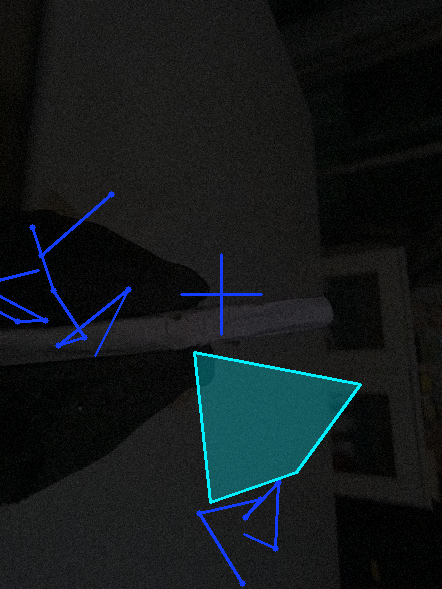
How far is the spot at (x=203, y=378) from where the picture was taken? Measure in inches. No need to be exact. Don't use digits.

four inches

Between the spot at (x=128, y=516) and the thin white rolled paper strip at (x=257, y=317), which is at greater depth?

the spot at (x=128, y=516)

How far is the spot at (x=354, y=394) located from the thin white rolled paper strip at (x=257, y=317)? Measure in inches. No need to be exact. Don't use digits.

forty-two inches

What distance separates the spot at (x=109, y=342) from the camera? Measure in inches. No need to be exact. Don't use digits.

three inches

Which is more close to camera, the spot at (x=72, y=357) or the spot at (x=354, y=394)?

the spot at (x=72, y=357)

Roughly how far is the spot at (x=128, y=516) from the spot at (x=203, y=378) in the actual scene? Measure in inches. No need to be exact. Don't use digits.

seven inches

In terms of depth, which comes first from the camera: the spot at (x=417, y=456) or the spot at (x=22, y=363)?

the spot at (x=22, y=363)

